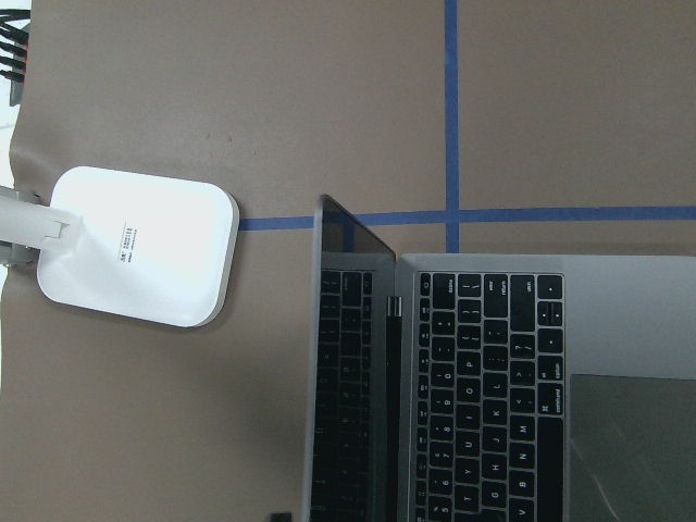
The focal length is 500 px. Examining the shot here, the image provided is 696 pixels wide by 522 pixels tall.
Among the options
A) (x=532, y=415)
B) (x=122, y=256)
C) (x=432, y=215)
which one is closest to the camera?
(x=532, y=415)

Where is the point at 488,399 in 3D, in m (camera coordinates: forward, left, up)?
(0.363, -0.101, -0.098)

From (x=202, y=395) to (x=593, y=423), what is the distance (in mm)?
296

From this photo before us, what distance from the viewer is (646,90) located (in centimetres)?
37.1

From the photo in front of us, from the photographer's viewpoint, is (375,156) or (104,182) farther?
(104,182)

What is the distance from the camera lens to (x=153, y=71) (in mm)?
454

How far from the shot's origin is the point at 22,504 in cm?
43.6

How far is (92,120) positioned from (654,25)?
472mm

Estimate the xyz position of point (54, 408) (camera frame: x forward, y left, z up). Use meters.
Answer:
(0.439, 0.256, -0.127)

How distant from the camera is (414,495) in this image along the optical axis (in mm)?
367

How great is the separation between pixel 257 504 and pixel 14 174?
372mm

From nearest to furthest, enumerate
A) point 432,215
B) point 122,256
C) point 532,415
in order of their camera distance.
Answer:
point 532,415
point 432,215
point 122,256

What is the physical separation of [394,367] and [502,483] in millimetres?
110

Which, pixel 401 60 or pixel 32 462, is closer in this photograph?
pixel 401 60

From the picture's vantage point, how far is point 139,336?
0.431 metres

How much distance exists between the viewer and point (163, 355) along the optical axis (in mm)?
424

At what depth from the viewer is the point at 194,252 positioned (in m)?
0.416

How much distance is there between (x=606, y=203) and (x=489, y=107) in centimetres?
11.3

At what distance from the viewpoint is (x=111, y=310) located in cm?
42.7

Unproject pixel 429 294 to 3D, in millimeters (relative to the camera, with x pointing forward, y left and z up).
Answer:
(379, -61, -23)

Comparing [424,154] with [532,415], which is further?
[424,154]

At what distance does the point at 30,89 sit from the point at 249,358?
1.104 ft

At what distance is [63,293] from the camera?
437 mm
